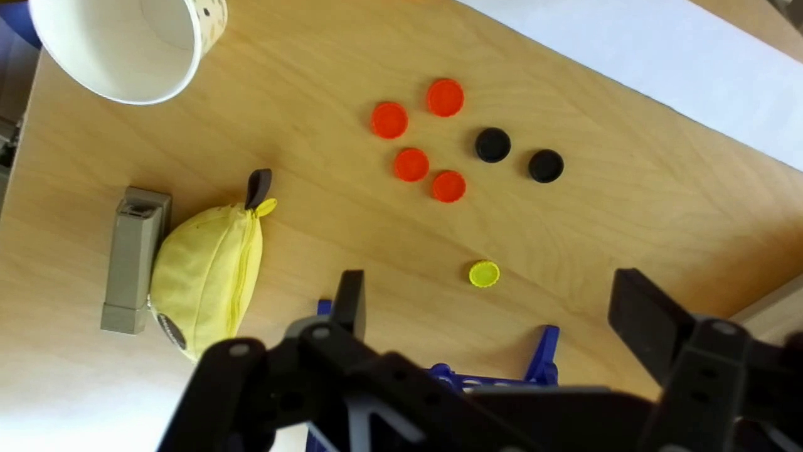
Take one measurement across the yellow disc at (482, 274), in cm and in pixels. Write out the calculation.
Real size ≈ 3.3 cm
Opposite edges: (469, 274), (500, 274)
Size in pixels = 500 - 469 = 31 px
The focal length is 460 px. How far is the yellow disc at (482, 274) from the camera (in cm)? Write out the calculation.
Depth = focal length · real size / size in pixels = 460 · 3.3 / 31 = 49.0 cm
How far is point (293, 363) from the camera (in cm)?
11.1
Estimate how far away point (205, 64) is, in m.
0.380
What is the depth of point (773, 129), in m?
0.422
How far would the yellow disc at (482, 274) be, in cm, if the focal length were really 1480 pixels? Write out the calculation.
Depth = focal length · real size / size in pixels = 1480 · 3.3 / 31 = 157.5 cm
